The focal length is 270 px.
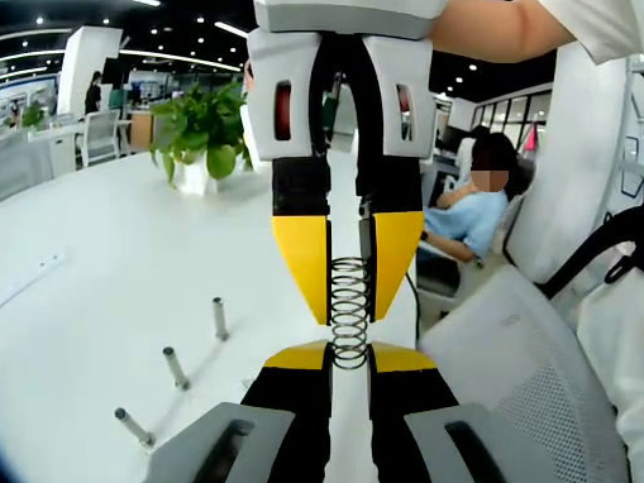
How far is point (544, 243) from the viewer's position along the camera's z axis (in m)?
1.934

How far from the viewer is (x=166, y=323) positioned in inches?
11.14

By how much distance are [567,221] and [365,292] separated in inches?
102.32

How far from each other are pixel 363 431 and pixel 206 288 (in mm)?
276

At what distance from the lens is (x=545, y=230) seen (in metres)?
1.929

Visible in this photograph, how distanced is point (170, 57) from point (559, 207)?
25.075 feet

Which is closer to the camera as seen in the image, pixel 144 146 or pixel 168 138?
pixel 168 138

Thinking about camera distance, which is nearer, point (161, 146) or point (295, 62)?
point (295, 62)

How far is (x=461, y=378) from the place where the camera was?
0.769 ft

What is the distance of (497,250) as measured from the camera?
286.0cm

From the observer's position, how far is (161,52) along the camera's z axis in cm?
425.0

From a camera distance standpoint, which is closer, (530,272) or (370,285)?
(370,285)

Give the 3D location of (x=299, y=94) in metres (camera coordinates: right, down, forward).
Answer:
(-0.010, -0.056, 0.092)

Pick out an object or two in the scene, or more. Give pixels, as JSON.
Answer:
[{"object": "spring", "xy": [351, 311]}]

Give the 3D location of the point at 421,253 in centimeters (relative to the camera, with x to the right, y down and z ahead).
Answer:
(39.8, 5.0, 102.0)

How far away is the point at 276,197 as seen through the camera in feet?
0.317

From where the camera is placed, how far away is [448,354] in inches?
10.72

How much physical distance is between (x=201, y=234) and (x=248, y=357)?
0.296 metres
